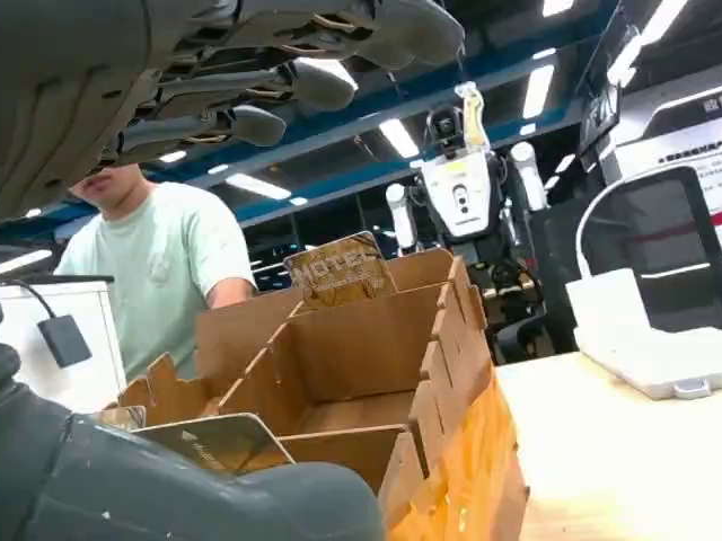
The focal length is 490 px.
When you look at this photo, can you tell me which of the two, the point at (514,240) or the point at (388,375), is positioned farther away from the camera that took it?
The point at (514,240) is more distant.

Please determine whether the point at (399,294) is closer to the camera than the point at (457,180). Reply YES or NO.
YES

Hey, which is nearer the camera, the point at (498,267) or the point at (348,354)?
The point at (348,354) is nearer the lens.

What's the depth to the point at (241,328)?
Around 31.1cm.

Distance between the point at (348,354) and the point at (399,294) please
approx 4.4cm

